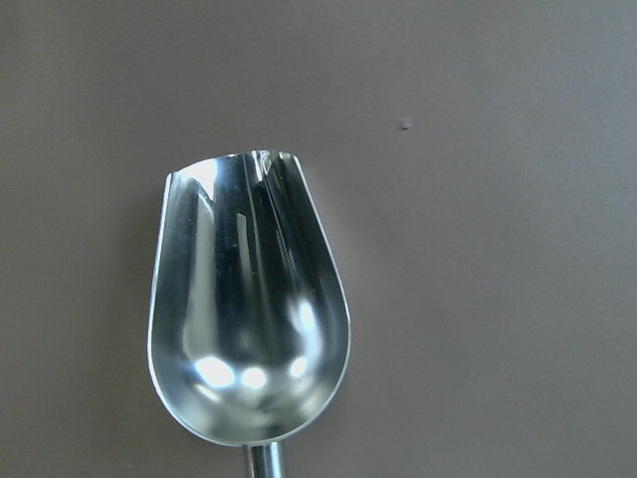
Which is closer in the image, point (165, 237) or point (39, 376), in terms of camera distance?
point (165, 237)

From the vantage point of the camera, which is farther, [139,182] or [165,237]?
[139,182]

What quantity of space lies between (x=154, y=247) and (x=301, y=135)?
0.339 feet

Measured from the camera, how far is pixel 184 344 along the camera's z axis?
23.1 centimetres

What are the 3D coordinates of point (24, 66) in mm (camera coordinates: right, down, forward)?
(-173, -100, 268)

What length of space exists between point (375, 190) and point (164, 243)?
0.377 feet

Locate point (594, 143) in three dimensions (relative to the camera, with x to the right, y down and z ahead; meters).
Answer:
(0.143, -0.049, 0.240)

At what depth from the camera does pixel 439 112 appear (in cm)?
24.7

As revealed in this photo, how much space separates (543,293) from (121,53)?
268mm

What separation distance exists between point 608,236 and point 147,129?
0.256m

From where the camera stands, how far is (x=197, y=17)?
260 millimetres

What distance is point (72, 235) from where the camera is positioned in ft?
0.866

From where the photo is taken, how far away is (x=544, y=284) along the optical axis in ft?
0.790

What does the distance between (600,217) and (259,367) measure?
0.192 m

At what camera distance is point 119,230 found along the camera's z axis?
0.858ft

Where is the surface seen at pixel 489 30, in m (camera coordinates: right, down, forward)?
(0.091, -0.111, 0.246)

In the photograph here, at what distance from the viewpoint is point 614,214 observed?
23.8cm

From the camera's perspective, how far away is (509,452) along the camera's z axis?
0.241 meters

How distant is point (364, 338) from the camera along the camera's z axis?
24.8cm

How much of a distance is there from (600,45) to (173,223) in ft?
0.796
